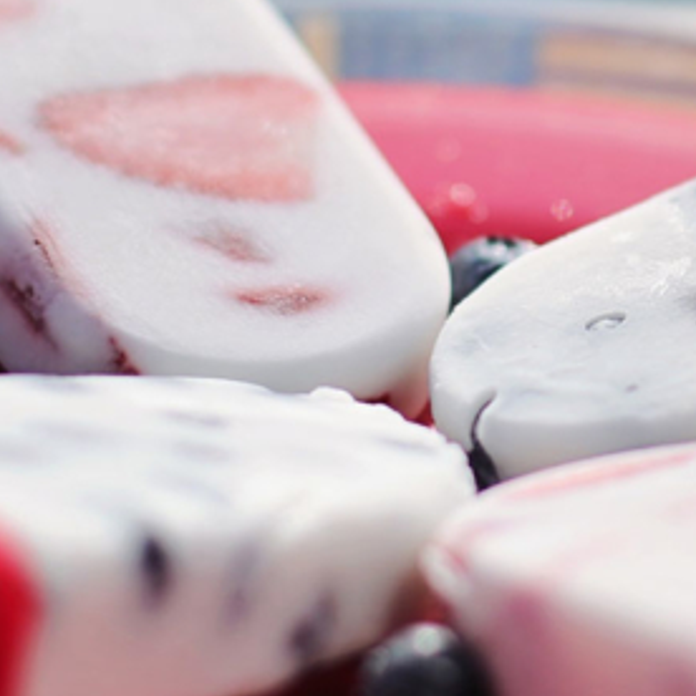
<question>From the strawberry slice located at column 197, row 134, how far is the blueberry located at column 424, row 694?
A: 0.04 metres
B: 0.09 metres
C: 0.18 metres</question>
<answer>B</answer>
<question>Guess how far the blueberry located at column 424, row 694 is from the lens.
A: 0.30 metres
B: 0.20 metres</question>
<answer>B</answer>
<question>length the strawberry slice located at column 197, row 134 please
A: 0.04 metres
B: 0.03 metres</question>
<answer>B</answer>
